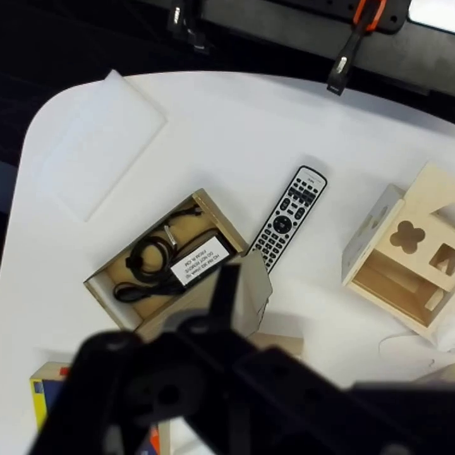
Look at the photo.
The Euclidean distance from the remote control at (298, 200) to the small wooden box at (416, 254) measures 20.4 centimeters.
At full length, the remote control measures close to 16.2 centimeters.
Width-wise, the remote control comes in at 5.0 centimeters.
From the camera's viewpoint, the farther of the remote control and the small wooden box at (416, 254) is the remote control.
